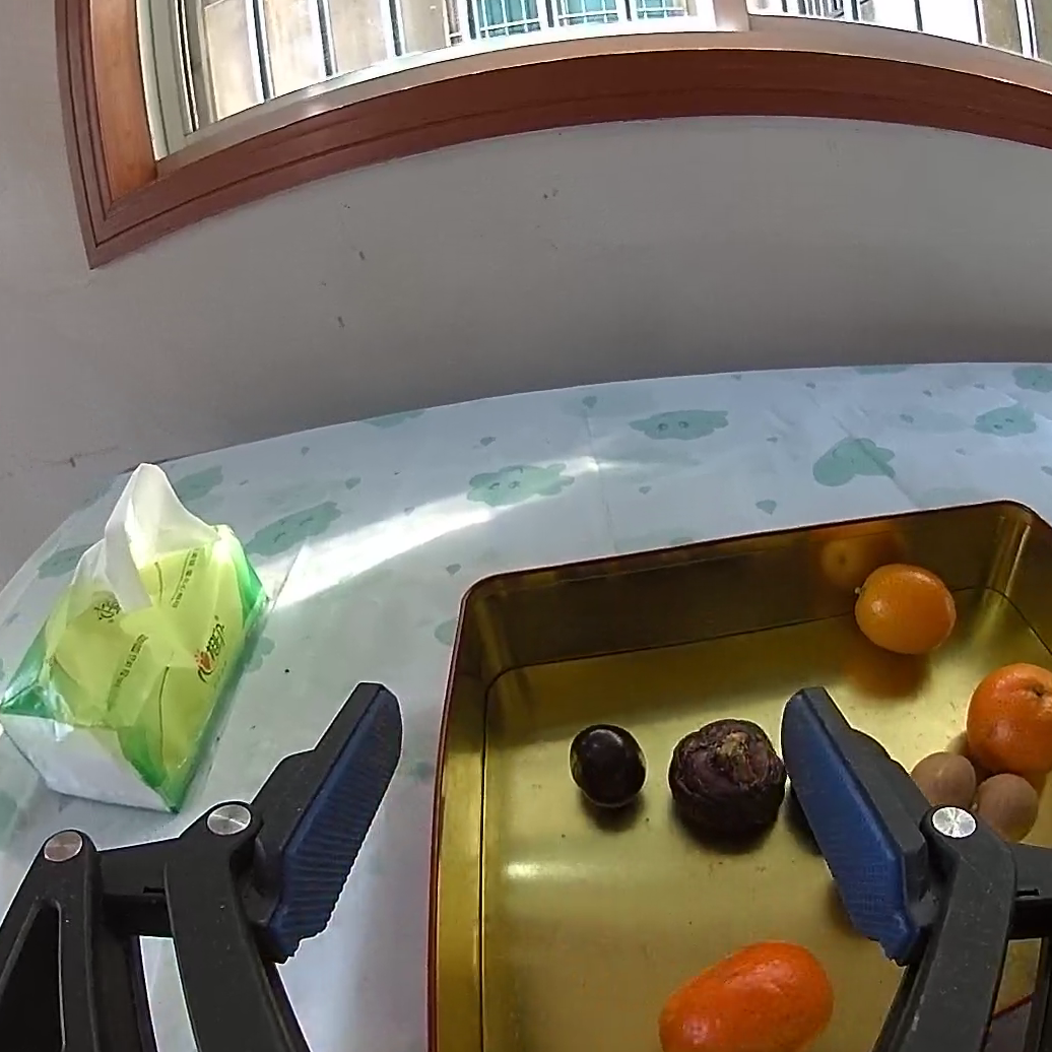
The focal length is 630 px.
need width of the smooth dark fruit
2.3 centimeters
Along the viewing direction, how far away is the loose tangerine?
10.0 centimeters
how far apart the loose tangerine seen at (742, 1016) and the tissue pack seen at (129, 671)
23.7 centimeters
